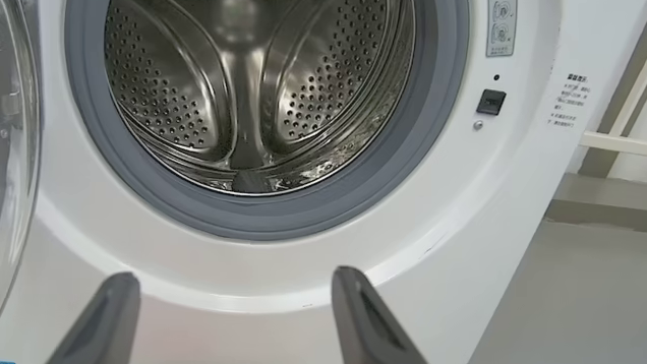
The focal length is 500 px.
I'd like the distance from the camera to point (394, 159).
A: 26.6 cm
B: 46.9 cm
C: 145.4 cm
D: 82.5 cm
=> B
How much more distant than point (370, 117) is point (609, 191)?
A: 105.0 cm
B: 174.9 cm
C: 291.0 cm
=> A
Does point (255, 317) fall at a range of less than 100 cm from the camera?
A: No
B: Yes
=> B
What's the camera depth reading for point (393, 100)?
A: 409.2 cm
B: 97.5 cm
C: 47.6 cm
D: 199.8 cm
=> C
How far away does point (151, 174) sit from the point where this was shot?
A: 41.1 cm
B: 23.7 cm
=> A
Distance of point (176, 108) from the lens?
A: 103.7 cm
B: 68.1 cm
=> B
